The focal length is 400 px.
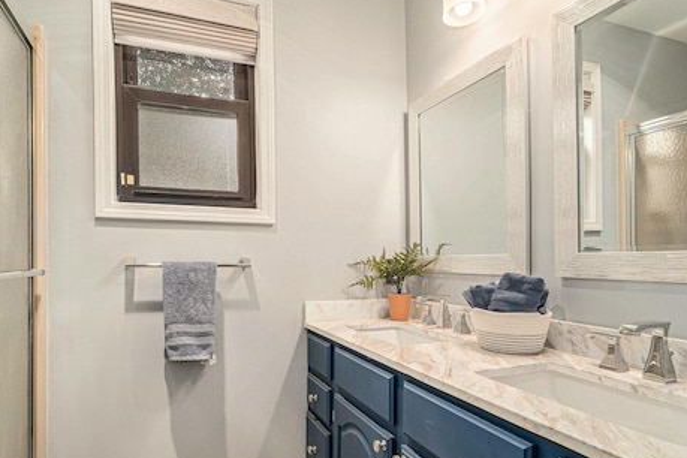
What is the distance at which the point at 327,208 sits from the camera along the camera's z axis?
1957mm

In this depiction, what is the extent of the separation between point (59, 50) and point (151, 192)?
2.07 ft

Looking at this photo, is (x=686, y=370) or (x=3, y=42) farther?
(x=3, y=42)

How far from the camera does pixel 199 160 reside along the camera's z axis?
1790mm

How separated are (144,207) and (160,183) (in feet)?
0.46

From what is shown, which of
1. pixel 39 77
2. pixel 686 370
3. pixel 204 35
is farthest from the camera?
pixel 204 35

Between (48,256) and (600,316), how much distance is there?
192cm

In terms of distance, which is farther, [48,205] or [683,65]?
[48,205]

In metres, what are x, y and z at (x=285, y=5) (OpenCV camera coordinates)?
(-0.28, -1.03, 1.95)

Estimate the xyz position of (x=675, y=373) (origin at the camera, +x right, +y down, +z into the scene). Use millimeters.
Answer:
(785, 350, 1012)

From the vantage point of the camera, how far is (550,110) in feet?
4.71

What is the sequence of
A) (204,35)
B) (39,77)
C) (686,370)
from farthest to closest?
(204,35) → (39,77) → (686,370)

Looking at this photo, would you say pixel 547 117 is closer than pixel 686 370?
No

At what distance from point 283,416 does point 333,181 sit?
1139mm

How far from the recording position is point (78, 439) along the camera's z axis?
4.75 feet

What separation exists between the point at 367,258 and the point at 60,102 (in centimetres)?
147

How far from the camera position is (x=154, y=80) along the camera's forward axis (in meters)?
1.74

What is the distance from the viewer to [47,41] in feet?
5.02

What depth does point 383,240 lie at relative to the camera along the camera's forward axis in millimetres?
2069

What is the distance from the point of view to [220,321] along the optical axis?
172 cm

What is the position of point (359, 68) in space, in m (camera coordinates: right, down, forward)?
(0.07, -0.79, 2.09)

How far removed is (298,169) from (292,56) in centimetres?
53

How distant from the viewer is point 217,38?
1.80 m
